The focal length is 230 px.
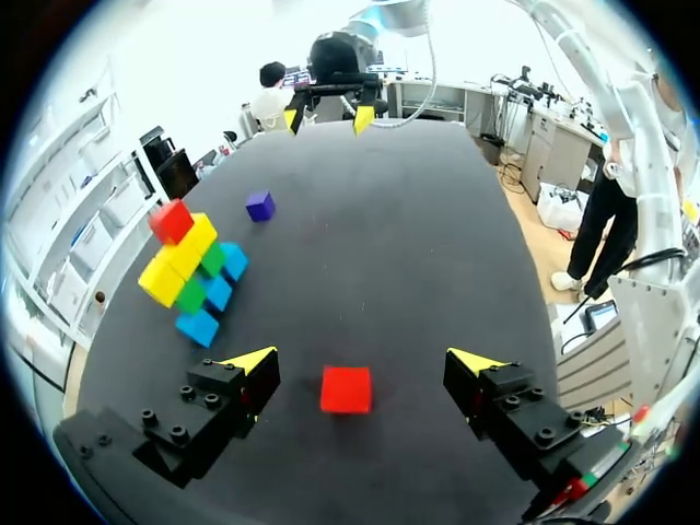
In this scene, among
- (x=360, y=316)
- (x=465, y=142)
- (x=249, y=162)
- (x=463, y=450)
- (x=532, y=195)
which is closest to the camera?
(x=463, y=450)

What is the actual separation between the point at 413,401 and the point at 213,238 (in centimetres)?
23.0

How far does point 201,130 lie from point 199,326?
259.7cm

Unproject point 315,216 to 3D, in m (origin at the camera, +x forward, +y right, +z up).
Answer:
(0.298, -0.060, 0.068)

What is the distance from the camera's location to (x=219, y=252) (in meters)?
0.206

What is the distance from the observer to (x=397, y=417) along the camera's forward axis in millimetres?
140

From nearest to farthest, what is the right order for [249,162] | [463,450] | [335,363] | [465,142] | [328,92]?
[463,450]
[335,363]
[328,92]
[465,142]
[249,162]

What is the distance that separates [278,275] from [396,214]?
0.160 meters

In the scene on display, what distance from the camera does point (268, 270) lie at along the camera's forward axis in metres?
0.245

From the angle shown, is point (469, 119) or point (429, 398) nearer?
point (429, 398)

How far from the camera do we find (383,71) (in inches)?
74.40

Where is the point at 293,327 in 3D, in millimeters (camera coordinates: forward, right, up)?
(197, -61, -54)

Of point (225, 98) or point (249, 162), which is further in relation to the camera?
point (225, 98)

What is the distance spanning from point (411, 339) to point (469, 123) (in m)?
2.795

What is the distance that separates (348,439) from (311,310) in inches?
4.68

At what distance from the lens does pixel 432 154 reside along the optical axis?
0.394 meters

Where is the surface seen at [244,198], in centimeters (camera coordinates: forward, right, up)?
(36.2, -20.8, 12.3)

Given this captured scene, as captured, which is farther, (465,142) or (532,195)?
(532,195)

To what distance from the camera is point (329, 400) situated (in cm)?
12.7

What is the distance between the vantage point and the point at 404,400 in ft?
0.486

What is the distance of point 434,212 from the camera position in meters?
0.280

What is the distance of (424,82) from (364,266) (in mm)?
2469

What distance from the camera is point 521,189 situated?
1601 millimetres
